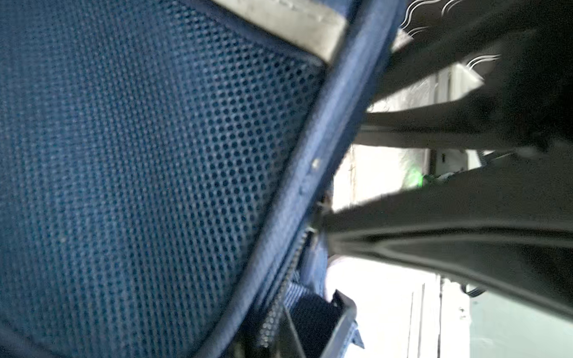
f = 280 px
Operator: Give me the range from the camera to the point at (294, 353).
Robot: 2.8 inches
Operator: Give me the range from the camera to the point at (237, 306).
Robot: 3.2 inches
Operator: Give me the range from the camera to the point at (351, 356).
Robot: 11.4 inches
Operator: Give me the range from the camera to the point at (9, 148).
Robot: 2.9 inches
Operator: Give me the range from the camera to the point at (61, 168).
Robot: 2.9 inches
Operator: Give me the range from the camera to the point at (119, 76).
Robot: 2.9 inches
